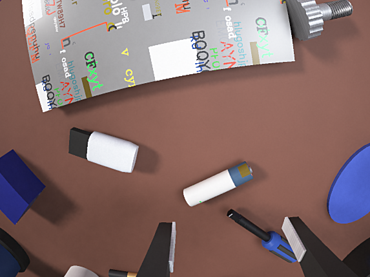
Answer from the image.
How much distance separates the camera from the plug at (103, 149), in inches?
5.2 in
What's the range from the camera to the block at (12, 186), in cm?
13.3 cm
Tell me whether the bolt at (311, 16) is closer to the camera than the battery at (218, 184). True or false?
True
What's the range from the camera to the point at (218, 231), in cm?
17.4 cm
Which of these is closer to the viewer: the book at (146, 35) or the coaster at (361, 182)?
The book
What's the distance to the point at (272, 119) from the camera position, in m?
0.136 m
